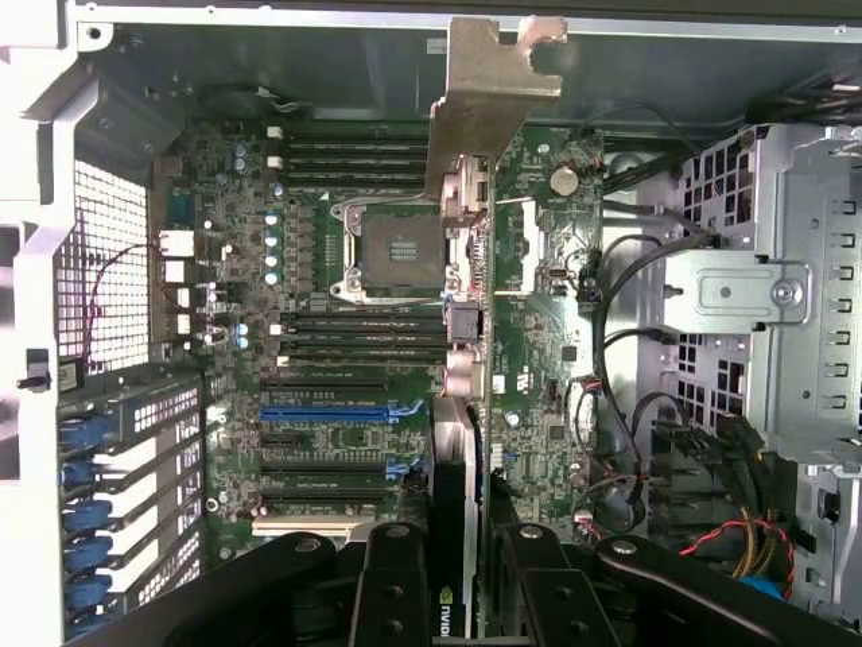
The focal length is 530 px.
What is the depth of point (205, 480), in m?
0.383
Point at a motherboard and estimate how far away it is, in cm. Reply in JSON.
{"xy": [315, 306], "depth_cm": 37.8}
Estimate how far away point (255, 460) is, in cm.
38.3
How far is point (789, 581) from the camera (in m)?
0.306
